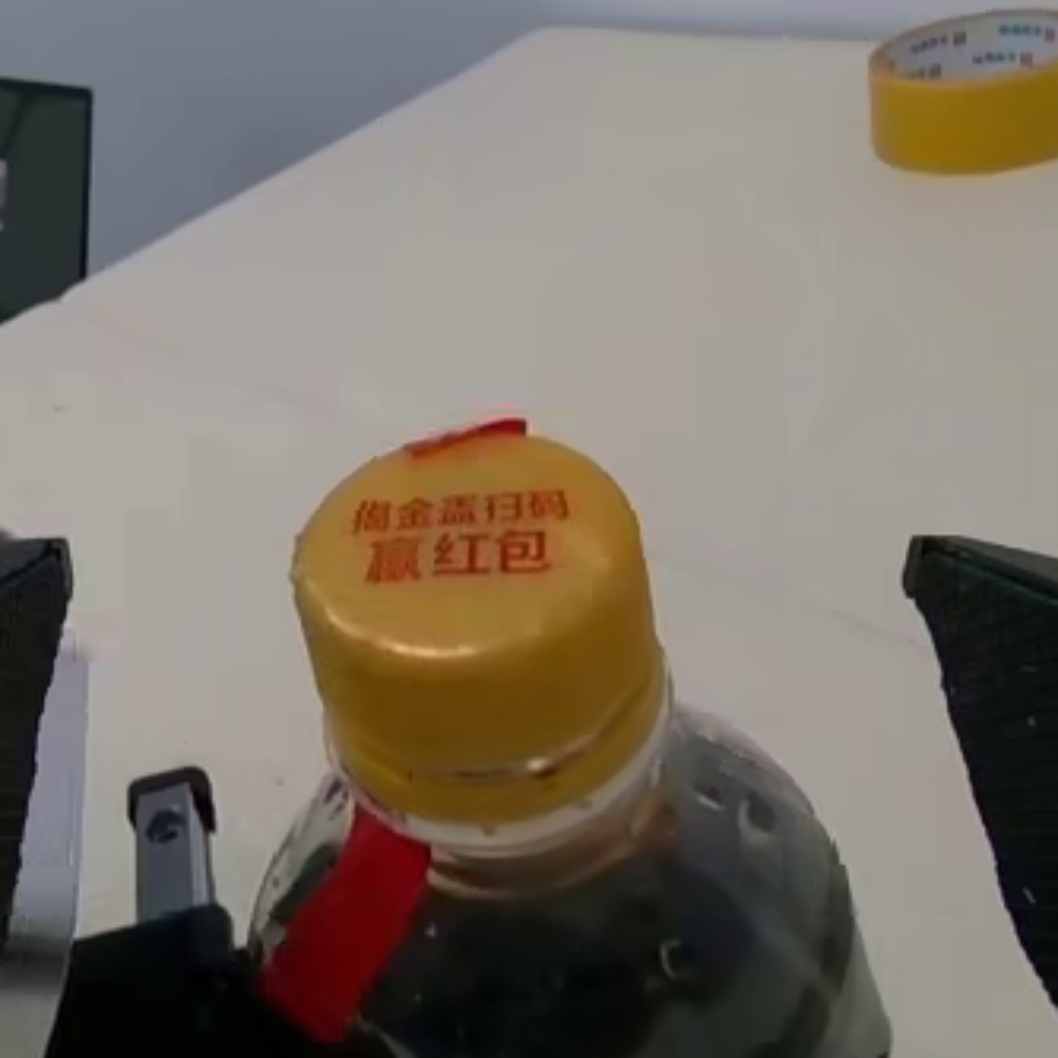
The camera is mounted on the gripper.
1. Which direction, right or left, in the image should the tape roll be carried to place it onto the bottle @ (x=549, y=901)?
left
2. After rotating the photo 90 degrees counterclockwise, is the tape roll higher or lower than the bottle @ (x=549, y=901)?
higher
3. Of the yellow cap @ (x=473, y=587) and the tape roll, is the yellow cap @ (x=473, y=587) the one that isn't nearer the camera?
no
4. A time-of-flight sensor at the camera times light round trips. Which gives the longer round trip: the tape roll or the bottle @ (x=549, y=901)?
the tape roll
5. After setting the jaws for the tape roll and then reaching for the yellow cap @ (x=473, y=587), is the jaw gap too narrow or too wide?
too wide
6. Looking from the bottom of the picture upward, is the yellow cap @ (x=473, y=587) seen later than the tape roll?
no
